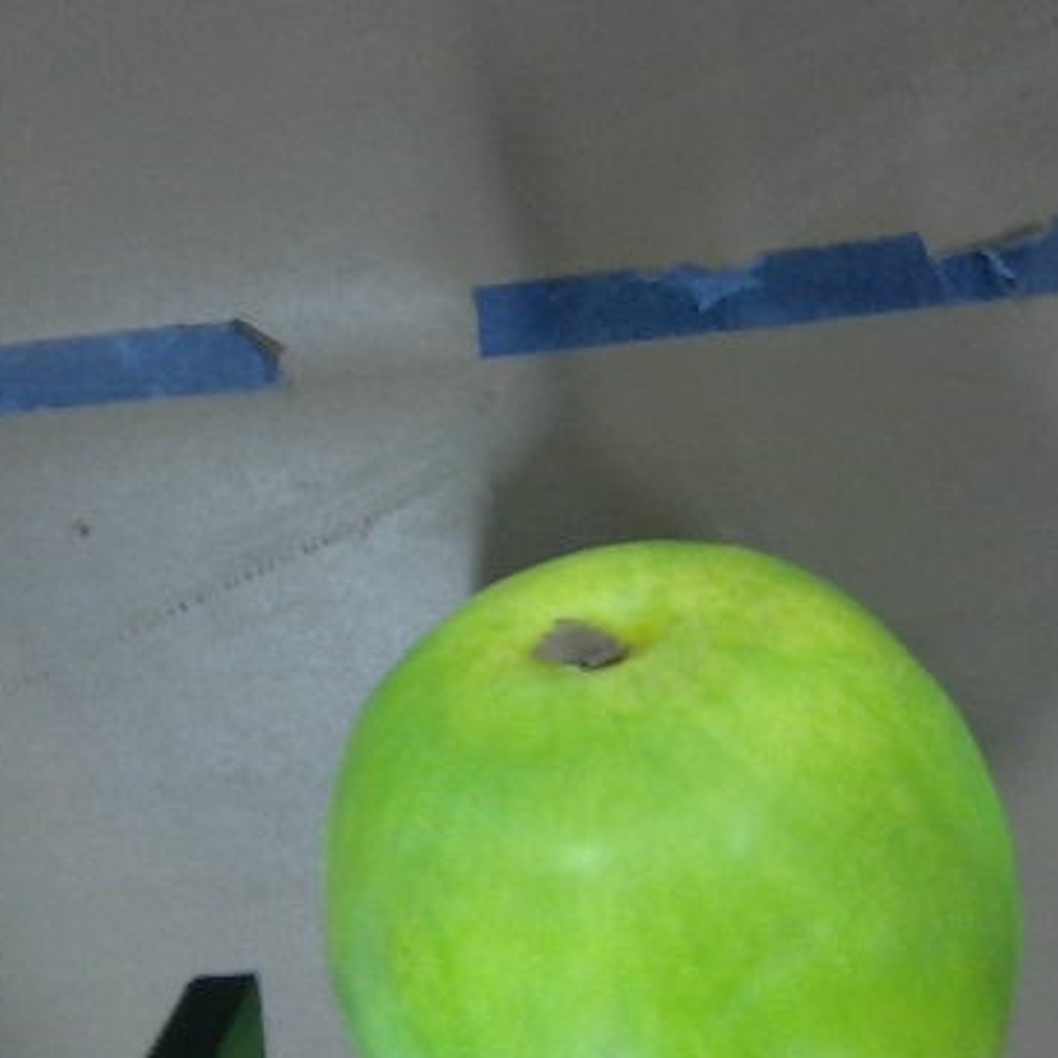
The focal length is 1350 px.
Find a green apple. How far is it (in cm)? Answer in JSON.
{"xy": [671, 879], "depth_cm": 13.6}
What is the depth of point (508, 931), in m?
0.14
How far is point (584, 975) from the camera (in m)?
0.14
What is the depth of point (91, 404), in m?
0.19
